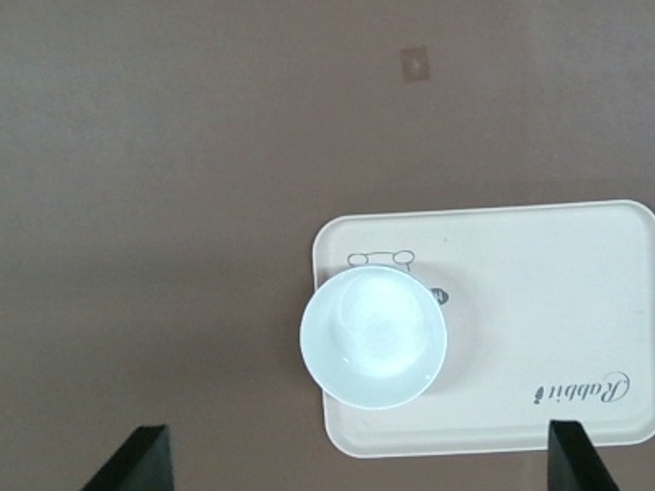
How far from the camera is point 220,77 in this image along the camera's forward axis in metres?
0.568

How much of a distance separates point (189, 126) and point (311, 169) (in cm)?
11.6

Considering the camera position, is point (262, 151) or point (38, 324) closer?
point (262, 151)

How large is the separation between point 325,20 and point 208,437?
0.395 metres

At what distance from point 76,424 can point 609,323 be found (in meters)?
0.500

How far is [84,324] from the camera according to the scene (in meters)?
0.619

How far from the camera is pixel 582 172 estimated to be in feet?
1.747

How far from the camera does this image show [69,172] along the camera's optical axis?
1.969ft

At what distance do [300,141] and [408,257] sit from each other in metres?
0.141

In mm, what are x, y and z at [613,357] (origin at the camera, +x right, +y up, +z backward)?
(256, -101, -550)

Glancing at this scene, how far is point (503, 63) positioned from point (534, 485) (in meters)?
0.383

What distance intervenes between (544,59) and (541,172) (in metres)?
0.099

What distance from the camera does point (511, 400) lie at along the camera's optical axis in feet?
1.867

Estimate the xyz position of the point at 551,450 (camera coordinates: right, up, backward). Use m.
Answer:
(0.051, -0.047, -0.144)

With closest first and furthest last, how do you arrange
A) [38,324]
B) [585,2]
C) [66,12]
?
[585,2] → [66,12] → [38,324]

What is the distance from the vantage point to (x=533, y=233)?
545mm

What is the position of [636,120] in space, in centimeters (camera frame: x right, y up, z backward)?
(26.9, 10.9, -51.9)

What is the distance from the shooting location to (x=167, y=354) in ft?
2.006

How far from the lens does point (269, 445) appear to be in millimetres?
610

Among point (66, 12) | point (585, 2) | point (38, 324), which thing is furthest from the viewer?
point (38, 324)

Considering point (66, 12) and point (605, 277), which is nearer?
point (605, 277)

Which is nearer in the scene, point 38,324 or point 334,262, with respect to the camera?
point 334,262

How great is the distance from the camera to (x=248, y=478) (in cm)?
61.7
